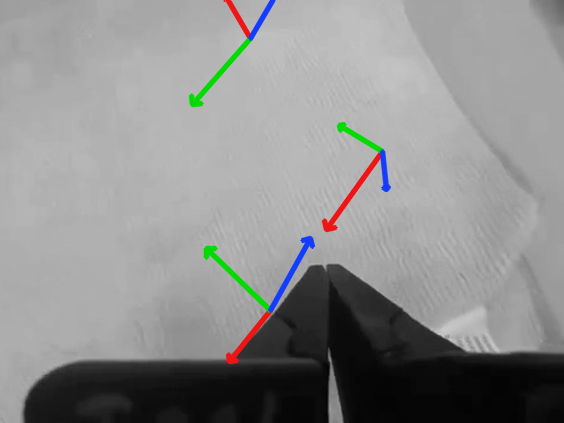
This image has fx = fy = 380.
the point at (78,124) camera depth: 16.2 cm.
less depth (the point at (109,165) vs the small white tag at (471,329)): The small white tag at (471,329).
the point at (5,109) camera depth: 16.8 cm.
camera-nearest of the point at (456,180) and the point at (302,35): The point at (456,180).
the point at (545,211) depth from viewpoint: 13.4 cm.
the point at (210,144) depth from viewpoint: 15.3 cm.
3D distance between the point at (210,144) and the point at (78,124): 5.9 cm.
